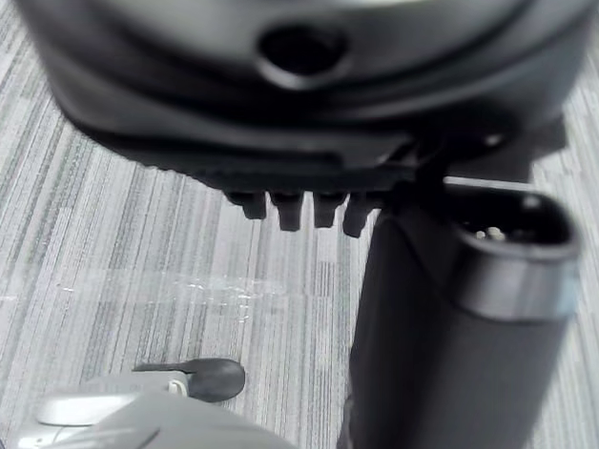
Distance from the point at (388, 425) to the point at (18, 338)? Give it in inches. 24.8 in
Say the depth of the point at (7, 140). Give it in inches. 21.2 in
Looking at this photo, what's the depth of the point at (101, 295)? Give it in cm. 49.6 cm
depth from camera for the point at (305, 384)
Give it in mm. 520 mm
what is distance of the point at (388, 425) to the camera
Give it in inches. 2.1 in
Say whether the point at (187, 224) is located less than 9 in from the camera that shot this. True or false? False
